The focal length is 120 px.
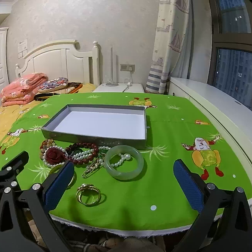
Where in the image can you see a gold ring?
(88, 194)

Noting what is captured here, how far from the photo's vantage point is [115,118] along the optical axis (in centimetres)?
38.6

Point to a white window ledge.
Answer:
(230, 116)

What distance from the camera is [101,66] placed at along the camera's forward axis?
1347mm

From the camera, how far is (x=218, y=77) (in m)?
0.751

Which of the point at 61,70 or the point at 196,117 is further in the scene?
the point at 61,70

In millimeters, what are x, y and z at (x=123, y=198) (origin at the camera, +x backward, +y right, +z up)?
(-176, -3, -122)

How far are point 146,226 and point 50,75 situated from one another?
1878 millimetres

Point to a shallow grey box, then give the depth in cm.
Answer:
(94, 139), 27.1 cm

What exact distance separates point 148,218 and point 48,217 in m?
0.161

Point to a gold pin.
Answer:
[92,167]

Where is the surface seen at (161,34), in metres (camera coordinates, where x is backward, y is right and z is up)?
(-0.887, 0.346, 0.895)

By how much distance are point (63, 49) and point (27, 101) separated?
31.45 inches

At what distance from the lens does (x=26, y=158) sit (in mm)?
121

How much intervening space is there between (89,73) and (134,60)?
1.900 ft

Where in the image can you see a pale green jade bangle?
(124, 162)

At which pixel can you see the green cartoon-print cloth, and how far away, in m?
(172, 136), 0.317 m

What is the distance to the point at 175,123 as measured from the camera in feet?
1.220

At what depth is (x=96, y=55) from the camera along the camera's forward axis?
4.035 ft

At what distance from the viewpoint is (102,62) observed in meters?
1.322

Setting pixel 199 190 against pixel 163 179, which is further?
pixel 163 179

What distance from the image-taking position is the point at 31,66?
1.250 meters

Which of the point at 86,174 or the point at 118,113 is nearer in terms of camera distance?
the point at 86,174
